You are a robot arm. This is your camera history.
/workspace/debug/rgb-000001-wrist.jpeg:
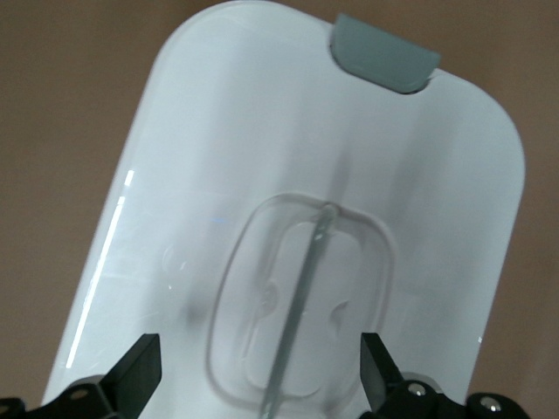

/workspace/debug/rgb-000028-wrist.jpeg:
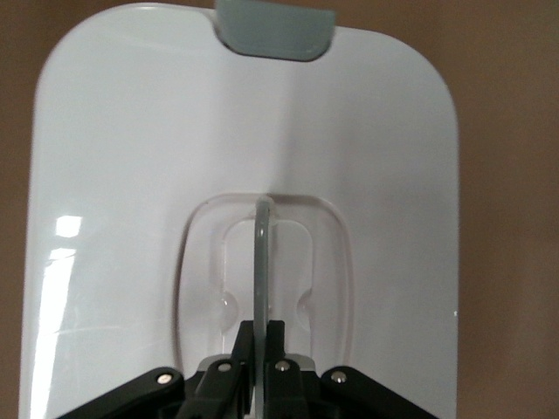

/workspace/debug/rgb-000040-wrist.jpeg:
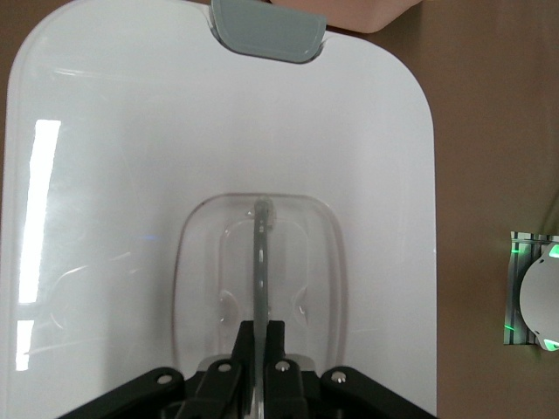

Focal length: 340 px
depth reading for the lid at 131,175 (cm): 19.3
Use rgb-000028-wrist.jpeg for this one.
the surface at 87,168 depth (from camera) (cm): 19.4
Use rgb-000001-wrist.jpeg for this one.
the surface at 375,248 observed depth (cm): 22.8
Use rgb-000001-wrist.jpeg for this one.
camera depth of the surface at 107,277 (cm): 18.7
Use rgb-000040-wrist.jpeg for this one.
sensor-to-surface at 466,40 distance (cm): 54.5
